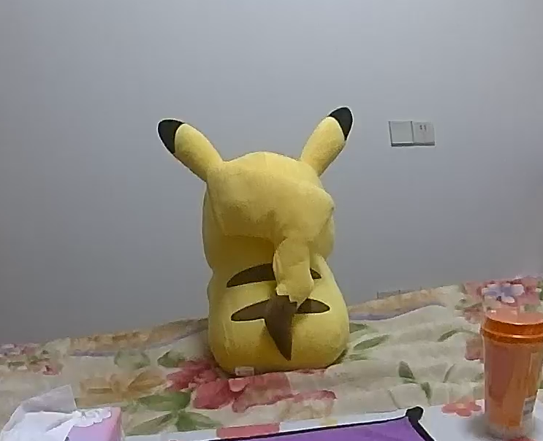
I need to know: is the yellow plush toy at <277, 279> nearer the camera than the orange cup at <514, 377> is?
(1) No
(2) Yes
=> (1) No
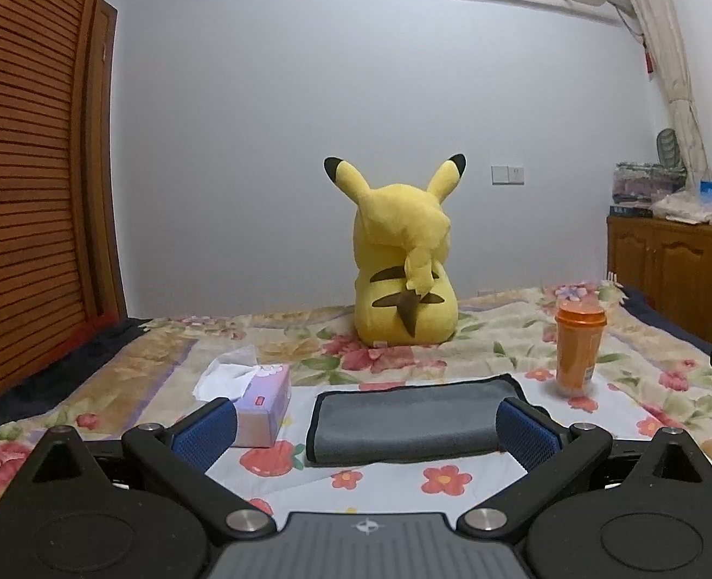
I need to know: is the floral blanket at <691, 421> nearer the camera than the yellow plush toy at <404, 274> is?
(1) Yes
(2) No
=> (1) Yes
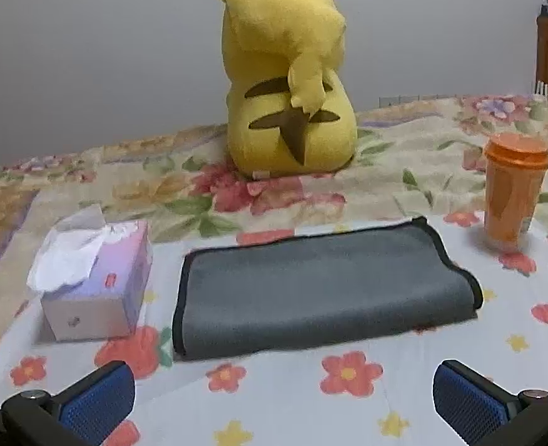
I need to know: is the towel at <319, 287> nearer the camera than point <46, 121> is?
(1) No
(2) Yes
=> (2) Yes
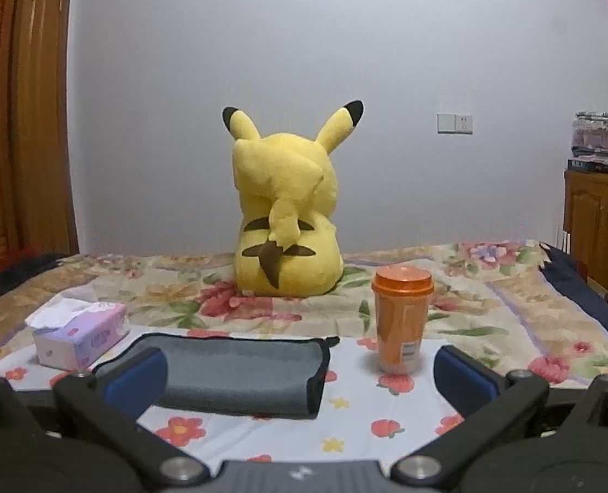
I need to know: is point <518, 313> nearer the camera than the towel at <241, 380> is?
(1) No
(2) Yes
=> (1) No
